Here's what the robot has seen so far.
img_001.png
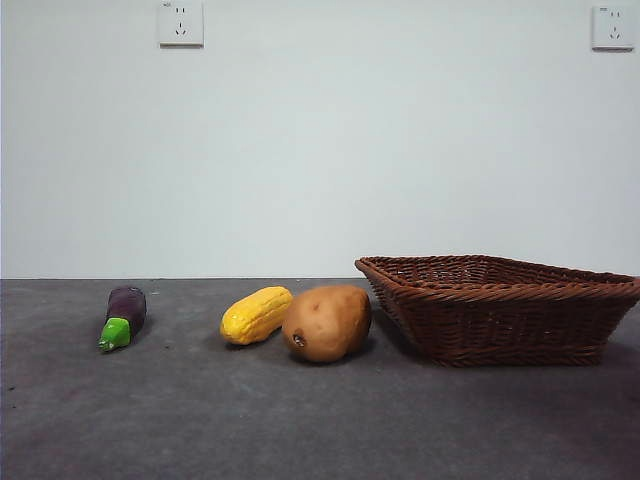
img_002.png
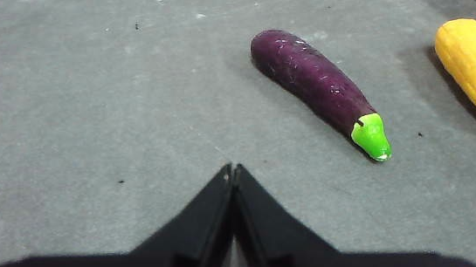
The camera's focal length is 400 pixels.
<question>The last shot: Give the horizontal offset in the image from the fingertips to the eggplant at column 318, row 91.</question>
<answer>Right 2.6 inches</answer>
